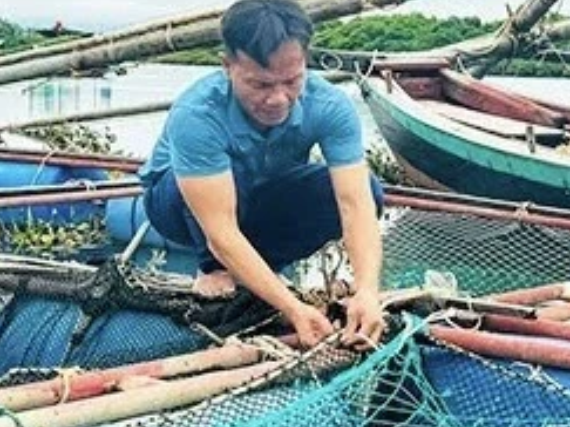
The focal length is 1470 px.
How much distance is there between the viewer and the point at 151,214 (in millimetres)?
5397

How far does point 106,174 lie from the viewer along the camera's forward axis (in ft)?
35.7

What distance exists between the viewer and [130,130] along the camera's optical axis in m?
23.9

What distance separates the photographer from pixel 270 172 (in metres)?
5.04

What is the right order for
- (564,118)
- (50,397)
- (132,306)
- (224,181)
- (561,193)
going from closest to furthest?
1. (50,397)
2. (224,181)
3. (132,306)
4. (561,193)
5. (564,118)

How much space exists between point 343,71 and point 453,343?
972cm

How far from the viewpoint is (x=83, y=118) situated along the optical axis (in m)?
12.6

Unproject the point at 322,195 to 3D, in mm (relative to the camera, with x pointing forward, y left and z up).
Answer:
(5160, -131, 60)

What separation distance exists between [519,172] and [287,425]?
23.2 ft

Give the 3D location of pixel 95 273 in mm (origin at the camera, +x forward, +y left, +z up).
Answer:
(5759, 744, -234)

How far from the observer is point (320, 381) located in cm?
426

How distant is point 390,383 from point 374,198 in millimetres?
762

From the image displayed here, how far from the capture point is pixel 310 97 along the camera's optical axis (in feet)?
15.8

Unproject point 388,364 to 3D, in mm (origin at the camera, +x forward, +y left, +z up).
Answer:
(4510, -317, -464)

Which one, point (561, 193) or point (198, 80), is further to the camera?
point (561, 193)

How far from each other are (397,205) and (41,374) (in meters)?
4.43

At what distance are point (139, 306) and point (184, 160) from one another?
991mm

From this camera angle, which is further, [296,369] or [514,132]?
[514,132]

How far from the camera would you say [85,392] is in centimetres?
383

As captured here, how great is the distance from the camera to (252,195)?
16.9 feet

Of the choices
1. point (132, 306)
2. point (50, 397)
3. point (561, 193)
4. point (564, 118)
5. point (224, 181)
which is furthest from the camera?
point (564, 118)

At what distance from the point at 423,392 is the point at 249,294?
0.70 metres

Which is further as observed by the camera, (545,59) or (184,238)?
(545,59)
